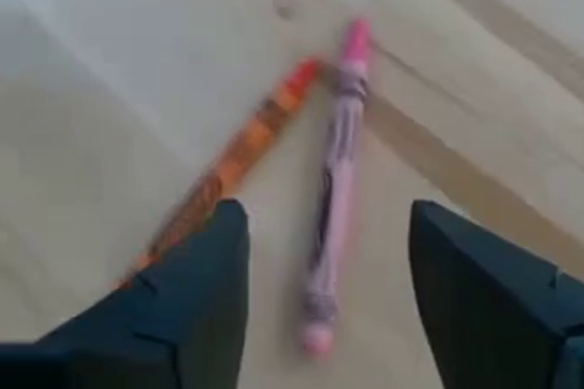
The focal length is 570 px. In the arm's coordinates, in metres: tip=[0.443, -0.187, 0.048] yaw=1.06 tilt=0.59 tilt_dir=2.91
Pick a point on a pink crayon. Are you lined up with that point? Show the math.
Pink crayon: pixel (321, 308)
Going straight down, the gripper lands at: (355, 230)
Offset right in the image ≈ -0.009 m
Offset up in the image ≈ -0.021 m
Image right, in the arm's axes = (cos(yaw), sin(yaw)) = (cos(1.06), sin(1.06)) = (0.489, 0.872)
Image up, in the arm's axes = (-sin(yaw), cos(yaw)) = (-0.872, 0.489)
Move = offset right * image right + offset up * image up = -0.009 * (0.489, 0.872) + (-0.021) * (-0.872, 0.489) = (0.014, -0.018) m
Goal = tip + move = (0.443, -0.187) + (0.014, -0.018) = (0.457, -0.205) m
Distance to move = sqrt(0.014^2 + (-0.018)^2) = 0.023 m
Lined up (within 0.02 m)? 0.023 >= 0.02, so no
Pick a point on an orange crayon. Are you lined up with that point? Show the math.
Orange crayon: pixel (255, 138)
Going straight down, the gripper lands at: (355, 230)
Offset right in the image ≈ -0.027 m
Offset up in the image ≈ 0.026 m
Image right, in the arm's axes = (cos(yaw), sin(yaw)) = (cos(1.06), sin(1.06)) = (0.489, 0.872)
Image up, in the arm's axes = (-sin(yaw), cos(yaw)) = (-0.872, 0.489)
Move = offset right * image right + offset up * image up = -0.027 * (0.489, 0.872) + 0.026 * (-0.872, 0.489) = (-0.036, -0.011) m
Goal = tip + move = (0.443, -0.187) + (-0.036, -0.011) = (0.407, -0.198) m
Distance to move = sqrt((-0.036)^2 + (-0.011)^2) = 0.038 m
Lined up (within 0.02 m)? 0.038 >= 0.02, so no
